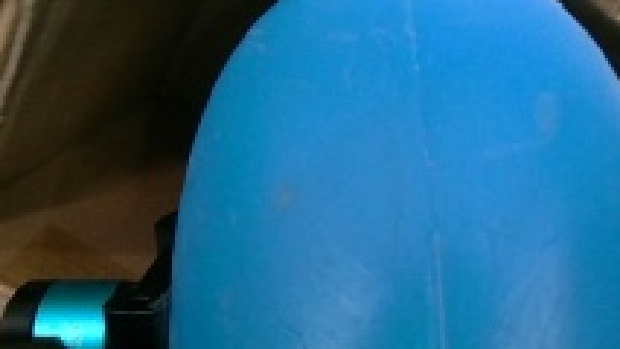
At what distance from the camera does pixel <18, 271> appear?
around 11.4 centimeters
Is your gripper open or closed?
I can't tell, because the view doesn't clearly show whether my gripper is open or closed.
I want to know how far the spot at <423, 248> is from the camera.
around 6.7 centimeters
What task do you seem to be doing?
The view is too close to tell the task for sure, but I seem to be right up against a smooth, rounded object.
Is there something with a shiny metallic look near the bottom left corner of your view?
Yes, there is.
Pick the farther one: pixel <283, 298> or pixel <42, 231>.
pixel <42, 231>
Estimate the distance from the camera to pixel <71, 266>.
around 12.6 centimeters
